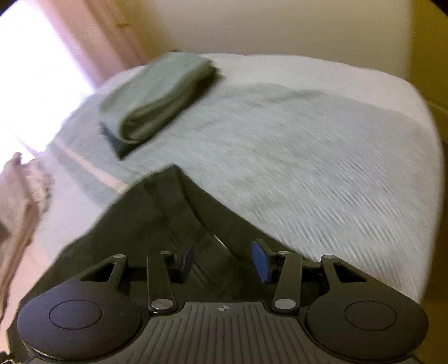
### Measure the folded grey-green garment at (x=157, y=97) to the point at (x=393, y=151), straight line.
~0.422 metres

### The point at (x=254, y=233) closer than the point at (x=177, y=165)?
Yes

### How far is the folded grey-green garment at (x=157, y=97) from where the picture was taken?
~0.376 metres

